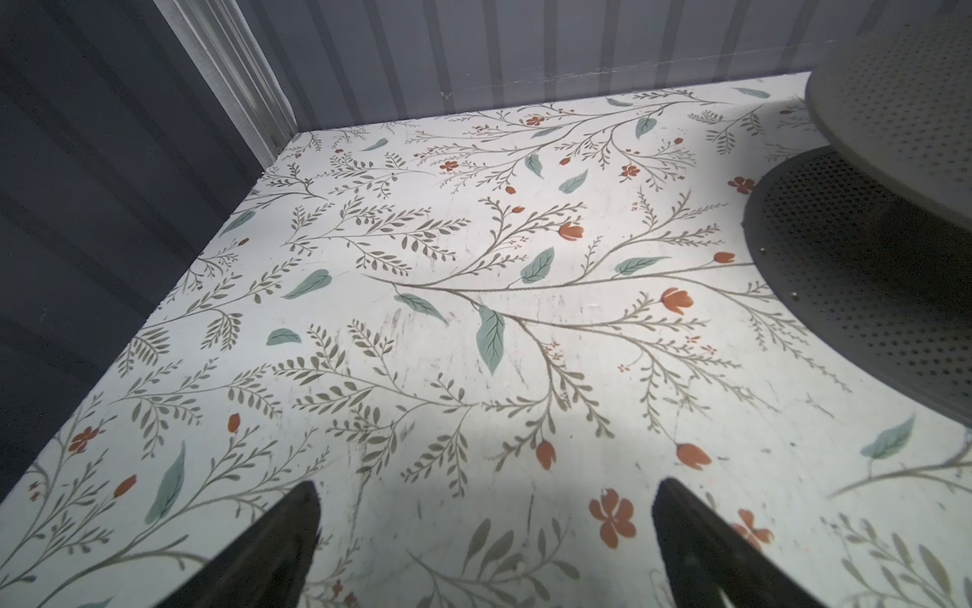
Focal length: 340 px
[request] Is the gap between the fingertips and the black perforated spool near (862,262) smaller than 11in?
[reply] Yes.
